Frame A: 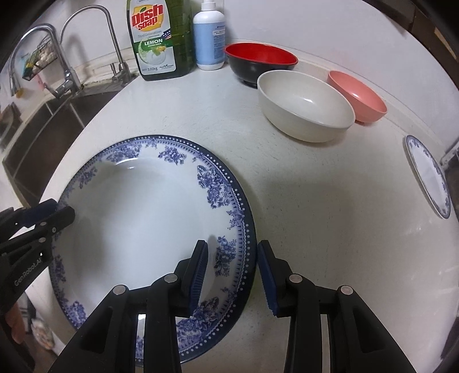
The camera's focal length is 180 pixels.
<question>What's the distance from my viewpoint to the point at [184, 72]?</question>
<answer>The distance between the lens and the point at [184, 72] is 259 mm.</answer>
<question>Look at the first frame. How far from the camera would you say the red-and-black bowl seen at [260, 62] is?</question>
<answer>The camera sees the red-and-black bowl seen at [260, 62] at a depth of 177 mm.</answer>
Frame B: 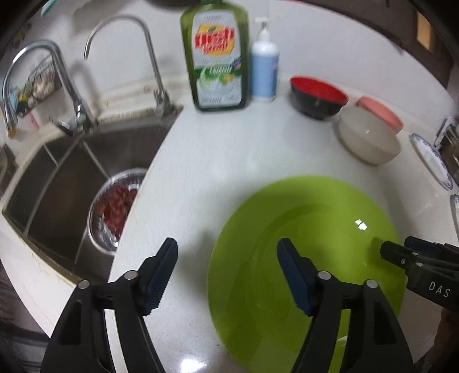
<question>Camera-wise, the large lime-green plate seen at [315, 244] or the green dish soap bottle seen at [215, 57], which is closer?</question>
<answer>Of the large lime-green plate seen at [315, 244] and the green dish soap bottle seen at [215, 57], the lower depth value goes to the large lime-green plate.</answer>
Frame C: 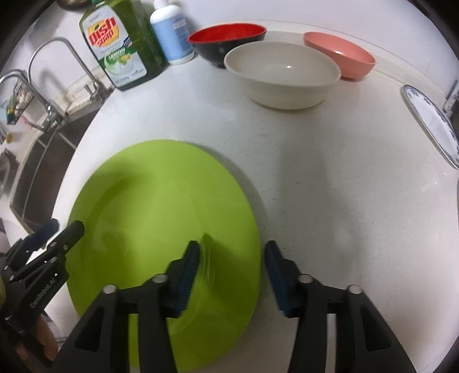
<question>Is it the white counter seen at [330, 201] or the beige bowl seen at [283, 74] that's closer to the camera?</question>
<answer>Depth-wise, of the white counter seen at [330, 201] and the beige bowl seen at [283, 74], the nearer is the white counter.</answer>
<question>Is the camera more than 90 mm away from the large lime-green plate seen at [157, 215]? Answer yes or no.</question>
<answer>yes</answer>
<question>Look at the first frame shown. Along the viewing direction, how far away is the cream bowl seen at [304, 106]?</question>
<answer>Looking through the camera, the cream bowl seen at [304, 106] is about 213 mm away.</answer>
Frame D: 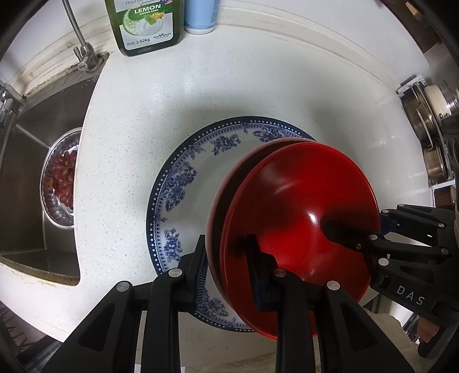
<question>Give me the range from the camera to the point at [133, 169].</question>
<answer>The point at [133, 169] lies at roughly 158 mm from the camera.</answer>
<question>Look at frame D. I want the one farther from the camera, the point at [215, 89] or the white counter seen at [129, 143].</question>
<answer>Seen from the camera, of the point at [215, 89] and the white counter seen at [129, 143] the further one is the point at [215, 89].</answer>
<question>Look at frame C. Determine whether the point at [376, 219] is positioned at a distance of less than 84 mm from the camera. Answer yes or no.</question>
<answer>no</answer>
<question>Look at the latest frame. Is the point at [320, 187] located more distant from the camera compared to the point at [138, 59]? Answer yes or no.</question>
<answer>no</answer>
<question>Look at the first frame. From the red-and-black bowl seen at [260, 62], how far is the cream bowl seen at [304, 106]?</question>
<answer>As the crow flies, the red-and-black bowl seen at [260, 62] to the cream bowl seen at [304, 106] is 88 mm.</answer>
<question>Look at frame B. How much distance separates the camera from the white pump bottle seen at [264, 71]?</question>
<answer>Relative to the camera, the white pump bottle seen at [264, 71] sits at a depth of 256 mm.</answer>
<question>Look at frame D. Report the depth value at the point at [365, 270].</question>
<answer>Along the camera's viewing axis, the point at [365, 270] is 90 mm out.</answer>
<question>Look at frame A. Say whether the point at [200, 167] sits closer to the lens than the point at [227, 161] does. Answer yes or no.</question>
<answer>yes</answer>
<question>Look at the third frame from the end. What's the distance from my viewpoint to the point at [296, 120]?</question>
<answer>The range from the camera to the point at [296, 120] is 276 mm.</answer>
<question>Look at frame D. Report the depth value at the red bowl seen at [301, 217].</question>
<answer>The distance between the lens and the red bowl seen at [301, 217] is 130 mm.</answer>
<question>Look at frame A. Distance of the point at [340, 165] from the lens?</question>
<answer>The depth at the point at [340, 165] is 181 mm.</answer>
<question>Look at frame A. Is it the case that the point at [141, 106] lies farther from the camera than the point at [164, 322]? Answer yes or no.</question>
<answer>yes</answer>
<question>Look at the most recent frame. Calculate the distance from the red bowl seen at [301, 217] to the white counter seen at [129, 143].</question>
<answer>The distance from the red bowl seen at [301, 217] to the white counter seen at [129, 143] is 181 mm.</answer>
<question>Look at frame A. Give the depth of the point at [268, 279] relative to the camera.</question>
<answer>The distance from the camera to the point at [268, 279] is 80 mm.</answer>
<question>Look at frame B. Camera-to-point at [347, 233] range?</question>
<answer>From the look of it, the point at [347, 233] is 150 mm from the camera.</answer>
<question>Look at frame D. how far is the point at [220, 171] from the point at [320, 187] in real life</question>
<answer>The distance separating the point at [320, 187] and the point at [220, 171] is roughly 85 mm.</answer>
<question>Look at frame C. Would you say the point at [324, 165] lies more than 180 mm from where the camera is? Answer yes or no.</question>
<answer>no</answer>
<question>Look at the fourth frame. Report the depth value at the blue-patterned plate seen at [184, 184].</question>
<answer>The estimated depth of the blue-patterned plate seen at [184, 184] from the camera is 143 mm.</answer>
